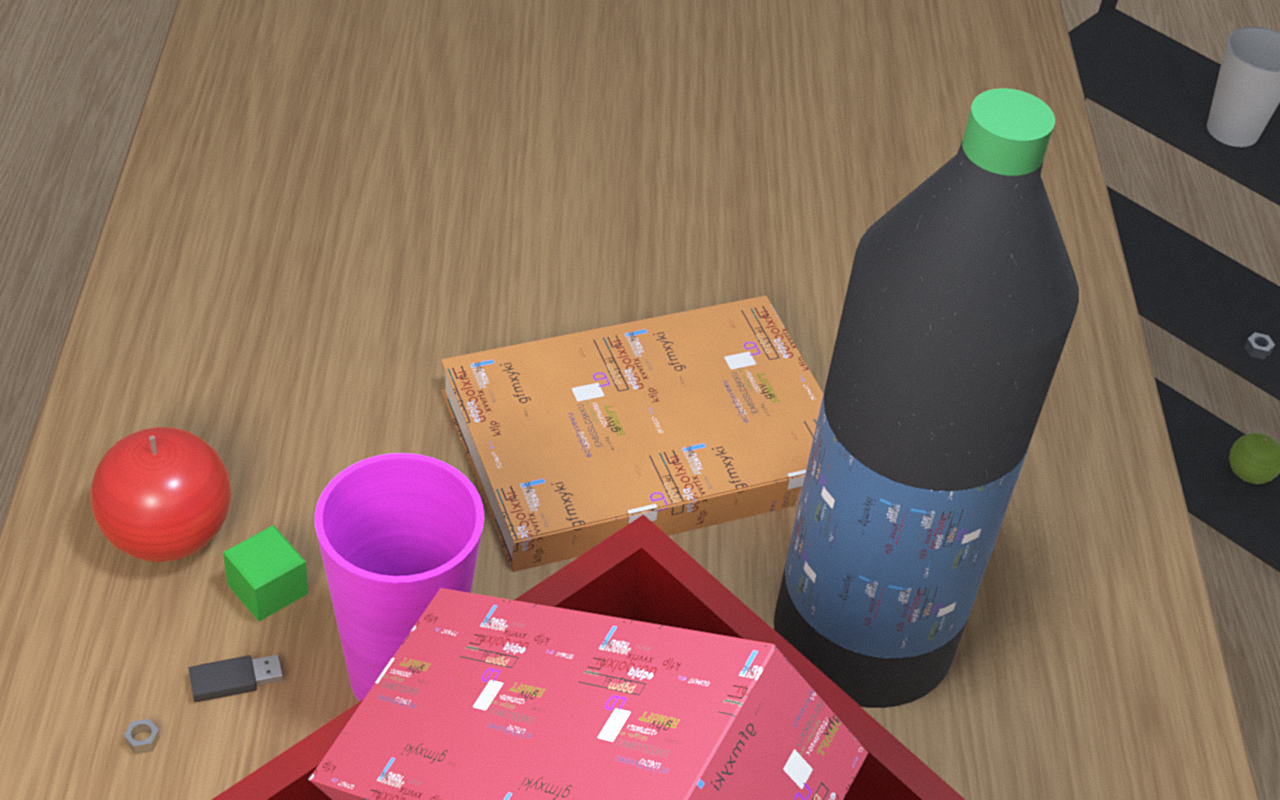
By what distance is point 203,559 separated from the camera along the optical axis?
872 millimetres

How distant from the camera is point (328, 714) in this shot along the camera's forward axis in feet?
2.68

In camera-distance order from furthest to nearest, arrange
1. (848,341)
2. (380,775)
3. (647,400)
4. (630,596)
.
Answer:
(647,400), (630,596), (848,341), (380,775)

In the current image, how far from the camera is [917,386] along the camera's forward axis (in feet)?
2.28

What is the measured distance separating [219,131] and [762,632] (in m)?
0.51

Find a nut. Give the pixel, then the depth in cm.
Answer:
(138, 729), 80.1 cm

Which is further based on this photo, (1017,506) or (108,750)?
(1017,506)

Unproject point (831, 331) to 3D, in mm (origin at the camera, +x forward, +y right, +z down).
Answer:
(1017, 107, -38)

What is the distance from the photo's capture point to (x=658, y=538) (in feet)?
2.65

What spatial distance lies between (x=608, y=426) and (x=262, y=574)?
7.54 inches

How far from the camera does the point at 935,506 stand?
0.74 m

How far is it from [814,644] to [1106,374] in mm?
285

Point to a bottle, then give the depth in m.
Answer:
[929,410], 0.701 m

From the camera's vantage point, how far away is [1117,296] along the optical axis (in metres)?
1.06

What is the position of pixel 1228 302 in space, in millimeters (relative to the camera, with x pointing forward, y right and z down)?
(2080, 673, -112)

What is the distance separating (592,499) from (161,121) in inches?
15.76

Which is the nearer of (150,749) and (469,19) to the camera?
(150,749)

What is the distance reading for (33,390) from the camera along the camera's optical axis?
2.15 m

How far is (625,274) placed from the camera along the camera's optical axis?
103.5 cm
